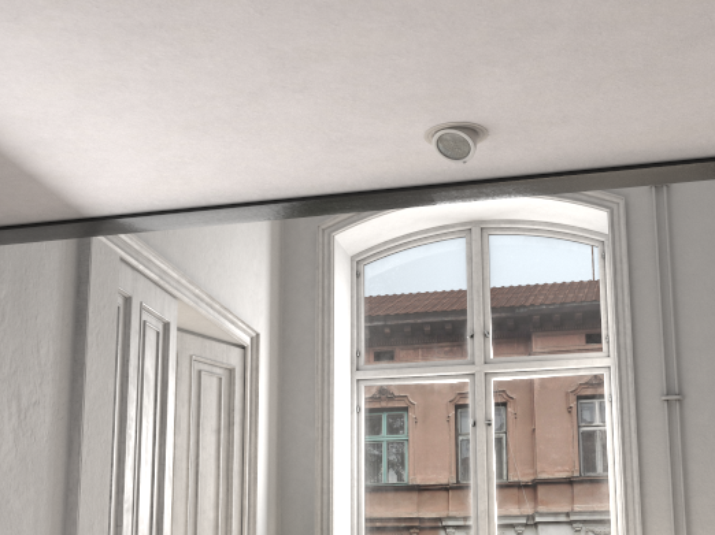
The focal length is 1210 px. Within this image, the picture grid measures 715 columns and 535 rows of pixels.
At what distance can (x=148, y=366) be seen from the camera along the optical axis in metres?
5.98

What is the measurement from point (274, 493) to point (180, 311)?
168 centimetres

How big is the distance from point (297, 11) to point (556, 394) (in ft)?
18.5

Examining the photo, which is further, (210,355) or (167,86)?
(210,355)

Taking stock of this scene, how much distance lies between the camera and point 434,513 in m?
8.04

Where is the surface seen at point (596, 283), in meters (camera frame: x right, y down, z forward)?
(1.59, 0.12, 8.25)

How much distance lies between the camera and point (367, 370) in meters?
8.43

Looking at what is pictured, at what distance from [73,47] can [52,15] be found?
0.15m

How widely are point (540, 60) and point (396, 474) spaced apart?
17.9 ft

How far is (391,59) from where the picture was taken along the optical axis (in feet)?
10.0

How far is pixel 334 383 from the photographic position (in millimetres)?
7962

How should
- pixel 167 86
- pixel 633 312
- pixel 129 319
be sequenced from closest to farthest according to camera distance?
pixel 167 86 < pixel 129 319 < pixel 633 312

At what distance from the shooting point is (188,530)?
6696 mm

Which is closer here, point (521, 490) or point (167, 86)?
point (167, 86)

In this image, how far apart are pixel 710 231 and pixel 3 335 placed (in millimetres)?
4719

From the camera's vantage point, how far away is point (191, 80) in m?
3.15

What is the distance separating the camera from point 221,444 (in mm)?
7070

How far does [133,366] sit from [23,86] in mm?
2752

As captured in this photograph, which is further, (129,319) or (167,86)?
(129,319)

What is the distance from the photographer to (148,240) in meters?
6.01

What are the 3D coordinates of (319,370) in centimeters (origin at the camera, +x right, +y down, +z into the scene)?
(-25, 68, 796)

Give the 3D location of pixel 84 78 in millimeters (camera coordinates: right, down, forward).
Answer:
(-702, -484, 3134)

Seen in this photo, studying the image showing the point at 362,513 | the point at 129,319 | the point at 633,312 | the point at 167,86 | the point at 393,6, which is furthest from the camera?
the point at 362,513
